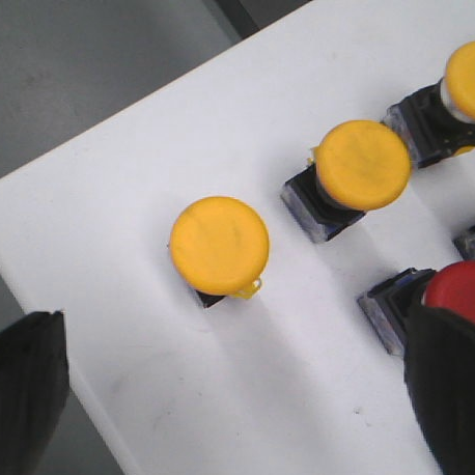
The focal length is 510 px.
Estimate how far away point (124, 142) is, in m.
0.271
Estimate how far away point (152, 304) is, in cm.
25.6
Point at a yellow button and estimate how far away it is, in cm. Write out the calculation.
Location: (363, 161)
Opposite edges: (329, 131), (395, 197)
Size in pixels = √((395 − 329)² + (197 − 131)²) = 93 px
Physical size ≈ 3.7 cm
Distance = focal length × physical size / size in pixels = 510 × 3.7 / 93 = 20.3 cm
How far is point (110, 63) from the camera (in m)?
1.077
